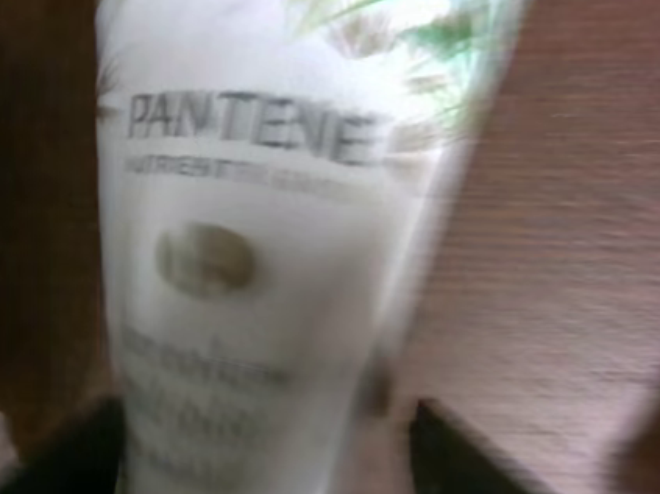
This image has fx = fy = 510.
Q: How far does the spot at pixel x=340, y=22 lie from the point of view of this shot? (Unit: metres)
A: 0.065 metres.
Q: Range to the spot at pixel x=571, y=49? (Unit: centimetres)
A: 9.9 centimetres.
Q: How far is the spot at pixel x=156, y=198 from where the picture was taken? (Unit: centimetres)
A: 6.7 centimetres.
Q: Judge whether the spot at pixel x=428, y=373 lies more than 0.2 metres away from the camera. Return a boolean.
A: False
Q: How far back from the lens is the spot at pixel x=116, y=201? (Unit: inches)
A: 2.8 inches.
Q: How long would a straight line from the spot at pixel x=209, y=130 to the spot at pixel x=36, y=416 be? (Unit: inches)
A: 3.2 inches.
